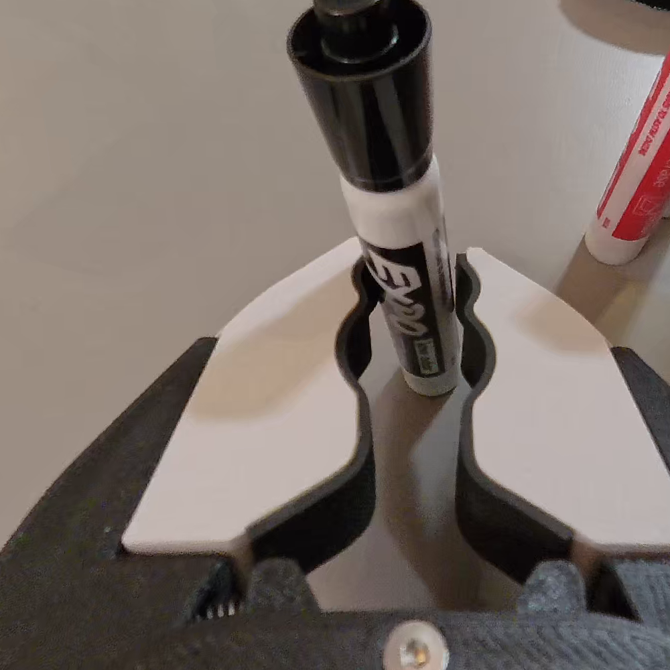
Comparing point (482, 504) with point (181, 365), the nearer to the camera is point (482, 504).
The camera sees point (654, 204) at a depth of 12.9 cm.
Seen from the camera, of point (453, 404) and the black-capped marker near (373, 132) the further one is point (453, 404).
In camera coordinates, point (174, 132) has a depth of 22.1 cm.
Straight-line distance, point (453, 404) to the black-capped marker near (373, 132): 10.8 cm.
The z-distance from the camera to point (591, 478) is 6.8 cm.
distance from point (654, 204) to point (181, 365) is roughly 12.2 cm
